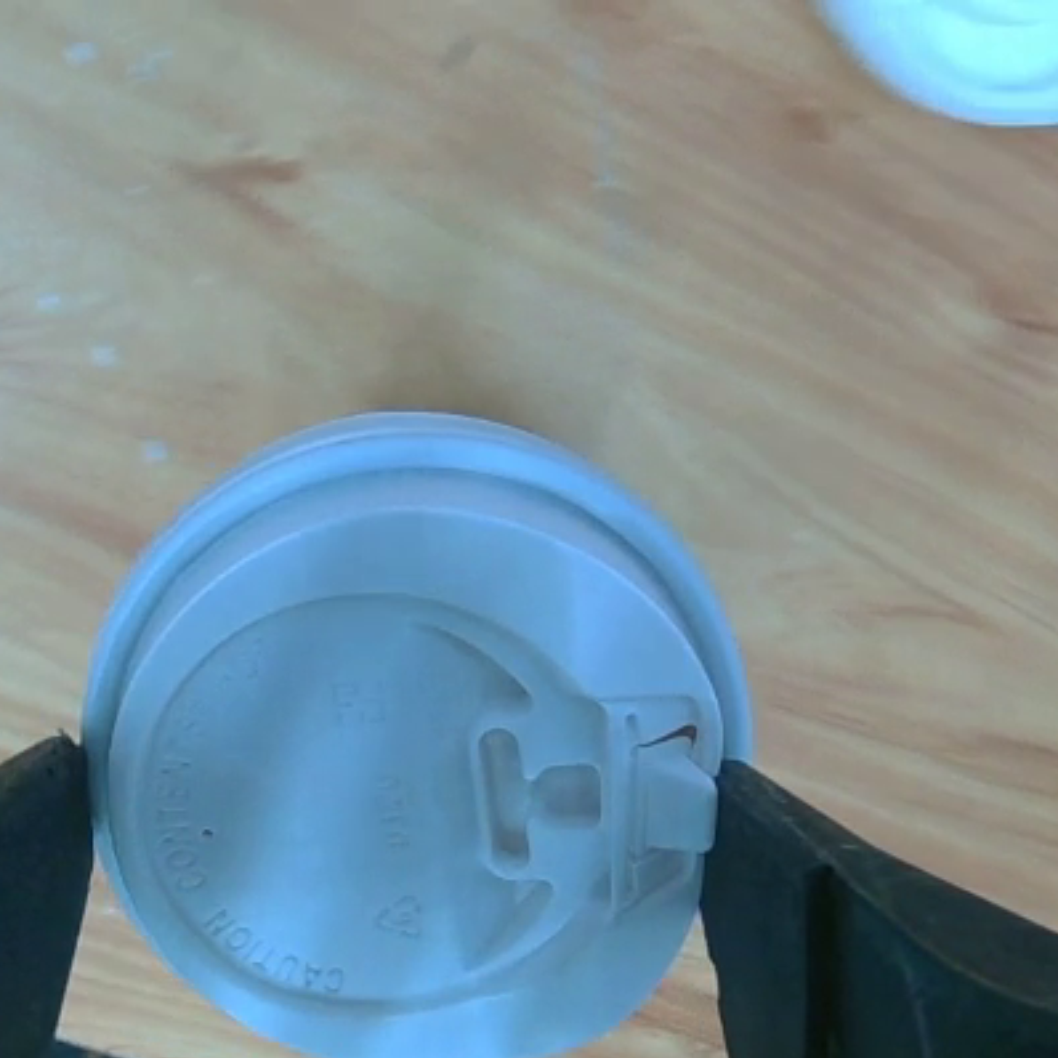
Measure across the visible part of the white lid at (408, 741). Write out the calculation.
True span ≈ 8.1 cm
Edges: (309, 1051), (509, 431)
Apparent span = √((509 − 309)² + (1051 − 431)²) = 651 px
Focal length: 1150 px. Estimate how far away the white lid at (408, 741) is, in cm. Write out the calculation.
Depth = focal length × true span / apparent span = 1150 × 8.1 / 651 = 14.3 cm
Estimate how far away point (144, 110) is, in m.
0.213
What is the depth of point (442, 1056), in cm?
14.5
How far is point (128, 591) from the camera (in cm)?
14.1
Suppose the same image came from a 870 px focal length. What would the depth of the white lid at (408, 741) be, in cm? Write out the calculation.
Depth = focal length × true span / apparent span = 870 × 8.1 / 651 = 10.8 cm
